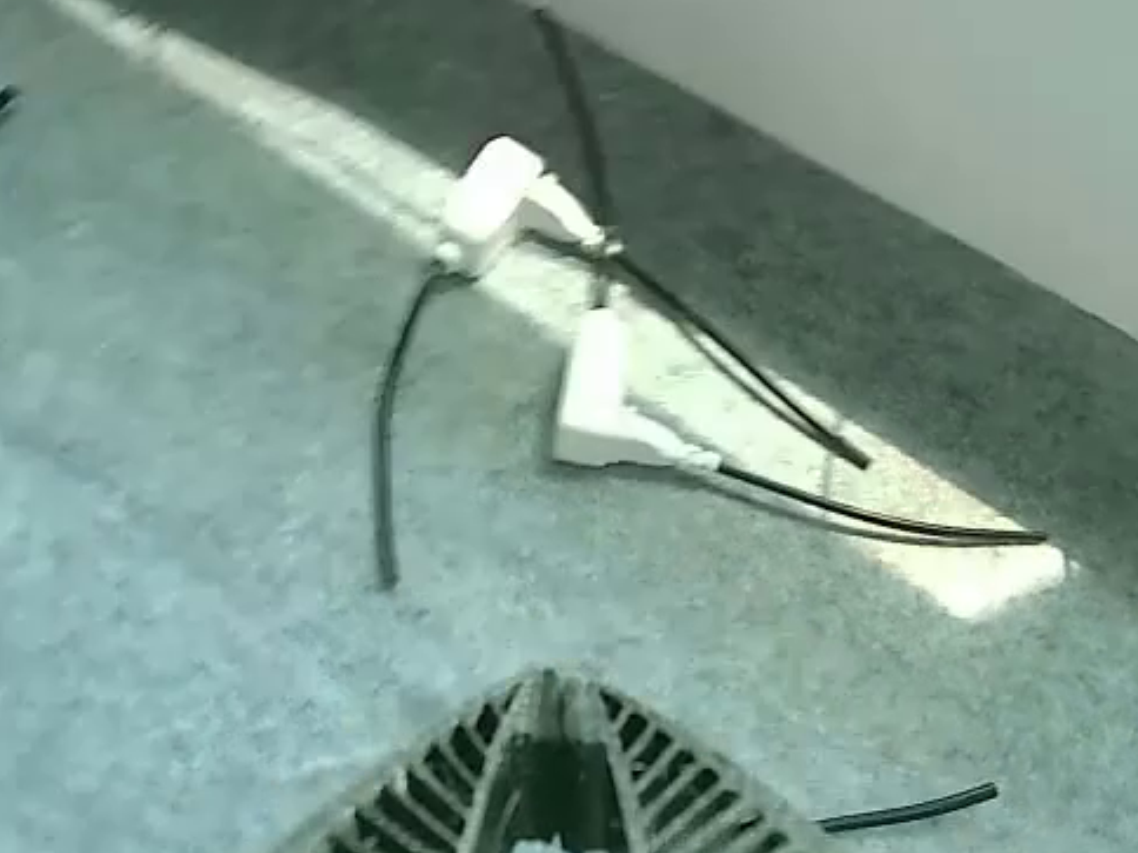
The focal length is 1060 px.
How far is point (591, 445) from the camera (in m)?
0.372
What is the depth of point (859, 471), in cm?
39.9
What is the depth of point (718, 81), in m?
0.450
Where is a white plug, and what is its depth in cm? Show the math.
Location: (506, 196)
Opposite edges: (459, 272), (559, 183)
Size in the image = √((559 − 459)² + (272 − 183)²) = 134 px
Actual size ≈ 5.2 cm
Distance = focal length × actual size ÷ size in the image = 1060 × 5.2 ÷ 134 = 41.1 cm
